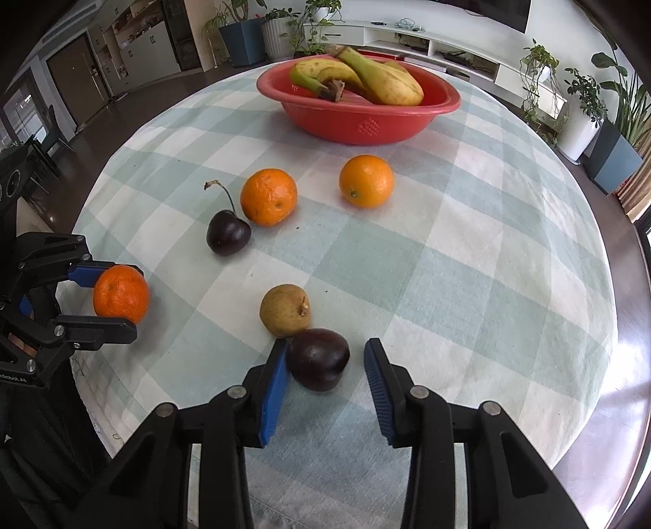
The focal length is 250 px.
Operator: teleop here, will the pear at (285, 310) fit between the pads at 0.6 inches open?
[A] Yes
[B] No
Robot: B
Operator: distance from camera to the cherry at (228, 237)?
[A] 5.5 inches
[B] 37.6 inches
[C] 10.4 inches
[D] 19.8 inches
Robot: A
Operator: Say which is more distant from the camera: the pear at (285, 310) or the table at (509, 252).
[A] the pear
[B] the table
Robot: B
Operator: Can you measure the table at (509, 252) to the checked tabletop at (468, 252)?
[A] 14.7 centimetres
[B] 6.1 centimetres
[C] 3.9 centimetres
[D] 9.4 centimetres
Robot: C
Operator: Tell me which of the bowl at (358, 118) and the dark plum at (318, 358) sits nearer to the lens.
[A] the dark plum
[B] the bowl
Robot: A
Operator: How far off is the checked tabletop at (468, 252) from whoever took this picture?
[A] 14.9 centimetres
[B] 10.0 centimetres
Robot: A
